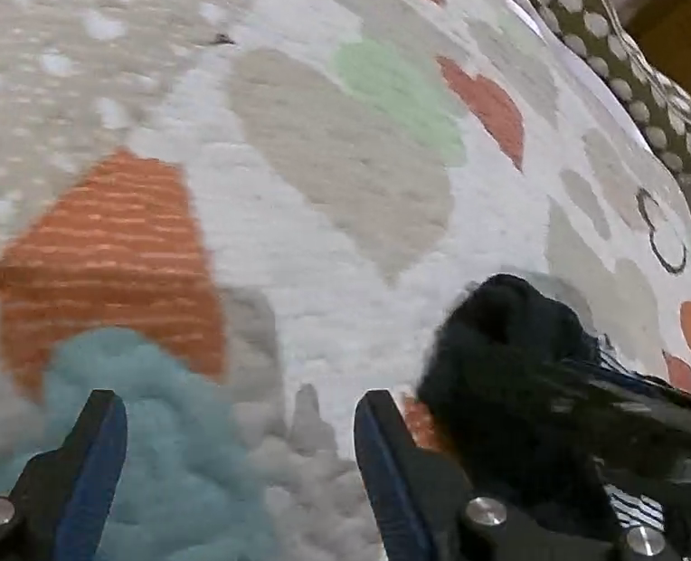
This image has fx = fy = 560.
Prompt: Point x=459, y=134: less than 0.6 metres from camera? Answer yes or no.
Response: Yes

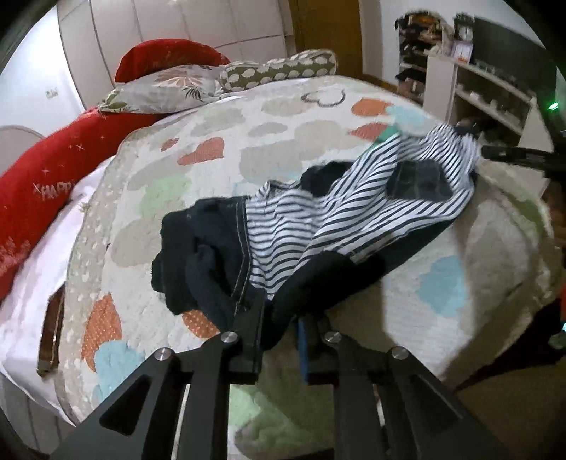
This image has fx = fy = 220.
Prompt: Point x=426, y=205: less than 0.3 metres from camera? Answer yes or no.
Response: Yes

